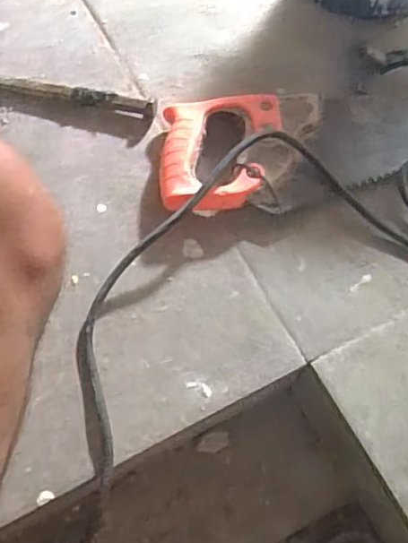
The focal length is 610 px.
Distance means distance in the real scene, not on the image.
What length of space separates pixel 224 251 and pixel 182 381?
11.7 cm

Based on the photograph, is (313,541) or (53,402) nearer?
(53,402)

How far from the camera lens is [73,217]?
53.1 cm

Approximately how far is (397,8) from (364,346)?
0.365 metres

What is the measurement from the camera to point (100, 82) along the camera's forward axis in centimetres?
59.9

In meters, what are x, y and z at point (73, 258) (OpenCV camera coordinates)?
(-0.110, -0.012, 0.515)

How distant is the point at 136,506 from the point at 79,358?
0.461ft

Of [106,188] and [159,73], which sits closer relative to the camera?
[106,188]

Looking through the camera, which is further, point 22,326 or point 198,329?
point 198,329

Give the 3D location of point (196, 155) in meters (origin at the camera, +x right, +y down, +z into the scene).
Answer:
(-0.007, -0.104, 0.539)

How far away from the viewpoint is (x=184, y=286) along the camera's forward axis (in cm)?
51.0

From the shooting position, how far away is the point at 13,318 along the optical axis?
36.7 centimetres

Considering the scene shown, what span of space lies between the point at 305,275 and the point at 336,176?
100 millimetres

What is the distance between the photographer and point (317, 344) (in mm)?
497

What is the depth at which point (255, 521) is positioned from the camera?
530mm

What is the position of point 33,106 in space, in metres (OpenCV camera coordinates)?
(-0.166, -0.161, 0.574)

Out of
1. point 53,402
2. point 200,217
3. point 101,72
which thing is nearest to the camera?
point 53,402

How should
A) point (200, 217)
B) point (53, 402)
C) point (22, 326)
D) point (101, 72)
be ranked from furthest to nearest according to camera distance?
point (101, 72) > point (200, 217) > point (53, 402) > point (22, 326)

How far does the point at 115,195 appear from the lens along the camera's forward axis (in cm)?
54.2

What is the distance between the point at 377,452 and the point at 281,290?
0.452ft

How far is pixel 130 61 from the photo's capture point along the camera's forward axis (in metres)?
0.613

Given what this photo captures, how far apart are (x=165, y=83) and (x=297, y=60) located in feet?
0.452

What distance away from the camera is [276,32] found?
0.635m
